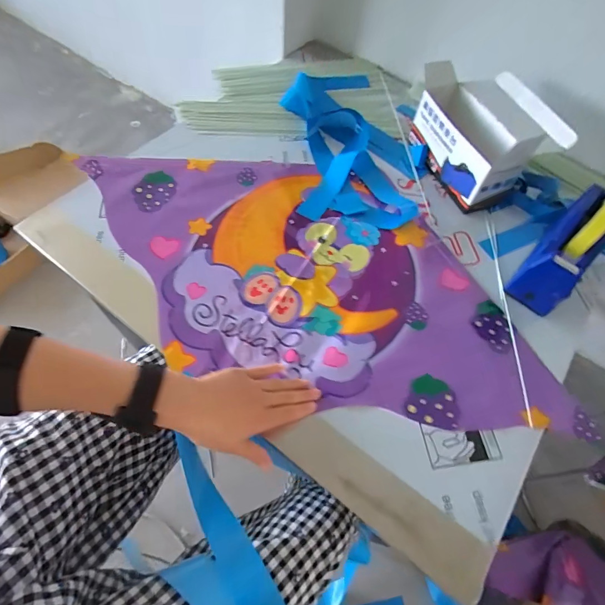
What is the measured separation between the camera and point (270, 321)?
1.735ft

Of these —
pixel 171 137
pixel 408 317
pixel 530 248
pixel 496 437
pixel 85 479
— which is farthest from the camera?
pixel 171 137

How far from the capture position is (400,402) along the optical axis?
481 millimetres

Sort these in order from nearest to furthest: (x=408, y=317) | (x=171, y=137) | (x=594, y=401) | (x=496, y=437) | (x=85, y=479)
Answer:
1. (x=85, y=479)
2. (x=496, y=437)
3. (x=408, y=317)
4. (x=171, y=137)
5. (x=594, y=401)

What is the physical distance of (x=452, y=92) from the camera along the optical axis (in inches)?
27.11

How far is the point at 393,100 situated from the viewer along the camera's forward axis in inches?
33.29

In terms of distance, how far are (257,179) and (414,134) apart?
321 millimetres

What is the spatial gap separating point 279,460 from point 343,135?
0.629 meters

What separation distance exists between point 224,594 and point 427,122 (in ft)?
2.480

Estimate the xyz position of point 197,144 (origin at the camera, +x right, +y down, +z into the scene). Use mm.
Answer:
(-208, -312, 732)

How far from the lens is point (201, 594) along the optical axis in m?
0.380

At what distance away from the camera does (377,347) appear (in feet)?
1.681

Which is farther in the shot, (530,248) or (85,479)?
(530,248)

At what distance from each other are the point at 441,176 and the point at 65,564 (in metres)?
0.768

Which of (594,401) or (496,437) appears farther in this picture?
(594,401)

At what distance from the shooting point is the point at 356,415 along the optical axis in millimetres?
471

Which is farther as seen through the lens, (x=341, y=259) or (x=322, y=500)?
(x=341, y=259)

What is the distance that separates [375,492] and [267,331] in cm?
24.2

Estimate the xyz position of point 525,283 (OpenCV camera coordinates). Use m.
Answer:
(0.325, -0.027, 0.542)

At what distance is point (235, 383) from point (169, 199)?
37.6 cm

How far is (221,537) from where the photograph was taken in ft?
1.360

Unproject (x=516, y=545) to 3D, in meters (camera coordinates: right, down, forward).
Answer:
(0.391, 0.443, 0.677)

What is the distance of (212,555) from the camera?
0.403m
